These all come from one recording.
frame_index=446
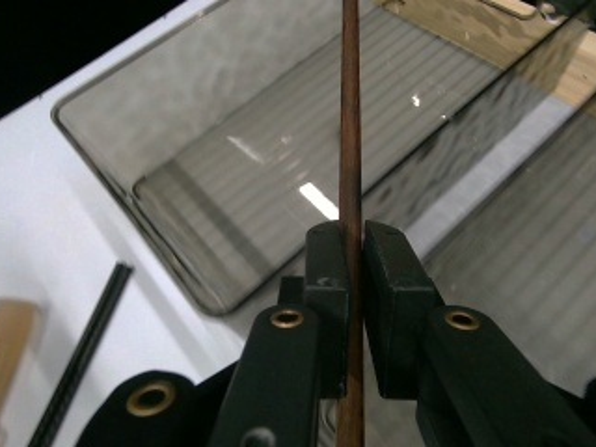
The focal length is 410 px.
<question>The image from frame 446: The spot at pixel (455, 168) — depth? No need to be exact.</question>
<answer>From the lens, the spot at pixel (455, 168) is about 22 cm away.</answer>
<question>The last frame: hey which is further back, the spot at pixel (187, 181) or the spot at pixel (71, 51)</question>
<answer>Seen from the camera, of the spot at pixel (187, 181) and the spot at pixel (71, 51) the further one is the spot at pixel (71, 51).</answer>
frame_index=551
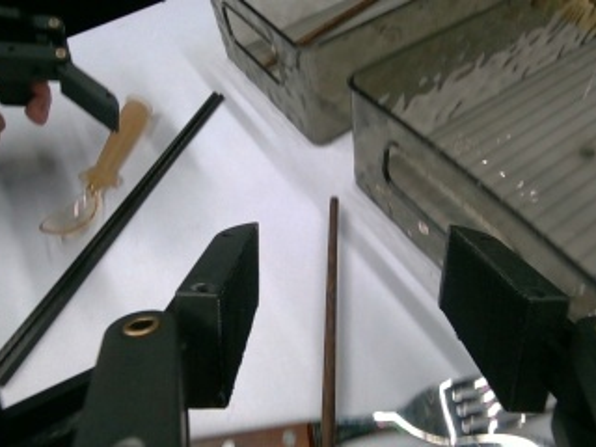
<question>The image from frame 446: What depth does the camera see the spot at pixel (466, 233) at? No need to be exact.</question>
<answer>The spot at pixel (466, 233) is at a depth of 22 cm.</answer>
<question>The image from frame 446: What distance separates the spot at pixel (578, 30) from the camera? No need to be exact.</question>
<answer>Along the camera's viewing axis, the spot at pixel (578, 30) is 20 cm out.</answer>
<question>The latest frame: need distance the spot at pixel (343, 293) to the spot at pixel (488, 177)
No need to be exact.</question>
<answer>Measured point to point, the spot at pixel (343, 293) and the spot at pixel (488, 177) are 12 cm apart.</answer>
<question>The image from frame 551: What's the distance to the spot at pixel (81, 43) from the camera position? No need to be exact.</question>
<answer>The estimated depth of the spot at pixel (81, 43) from the camera is 41 cm.</answer>
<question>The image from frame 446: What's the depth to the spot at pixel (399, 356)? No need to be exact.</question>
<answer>The camera is separated from the spot at pixel (399, 356) by 7 cm.</answer>
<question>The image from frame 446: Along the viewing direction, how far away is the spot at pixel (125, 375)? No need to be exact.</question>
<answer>The depth of the spot at pixel (125, 375) is 22 cm.</answer>
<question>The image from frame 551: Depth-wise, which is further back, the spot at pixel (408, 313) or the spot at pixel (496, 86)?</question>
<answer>Between the spot at pixel (408, 313) and the spot at pixel (496, 86), the greater distance from the camera belongs to the spot at pixel (496, 86).</answer>
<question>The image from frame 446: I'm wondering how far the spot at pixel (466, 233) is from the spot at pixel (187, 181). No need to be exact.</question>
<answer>Going straight from the spot at pixel (187, 181) to the spot at pixel (466, 233) covers 18 cm.</answer>
